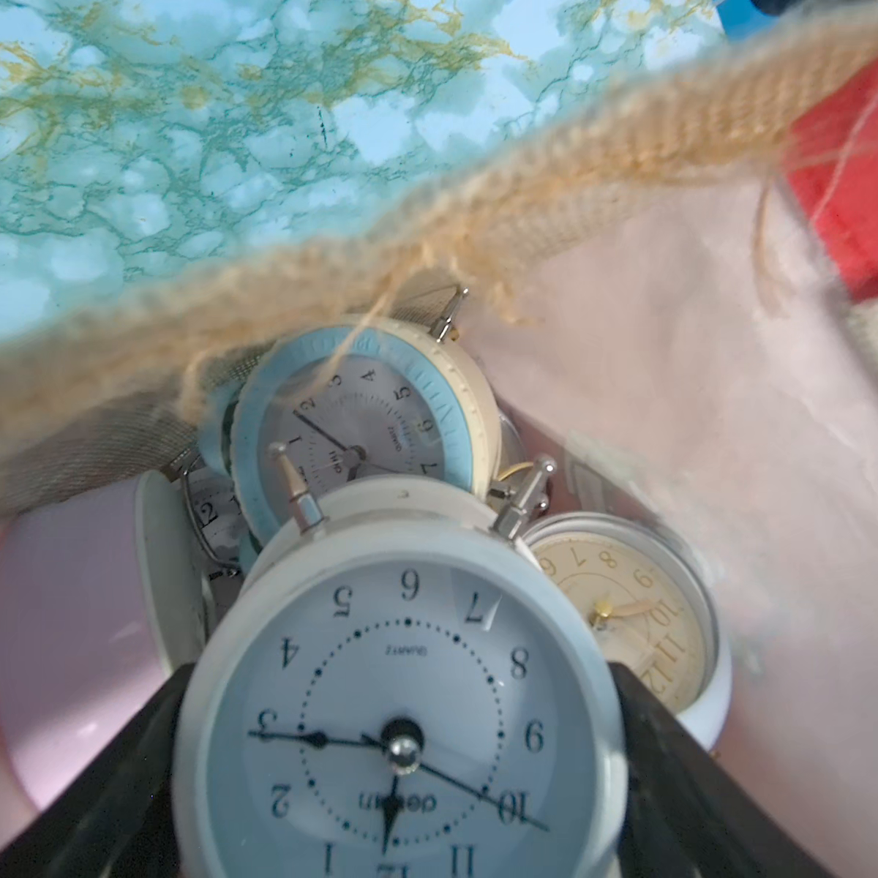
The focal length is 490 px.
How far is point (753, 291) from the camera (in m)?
0.097
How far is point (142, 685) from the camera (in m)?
0.125
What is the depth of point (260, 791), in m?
0.091
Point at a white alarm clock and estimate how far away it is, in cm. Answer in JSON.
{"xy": [401, 733], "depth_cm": 9.1}
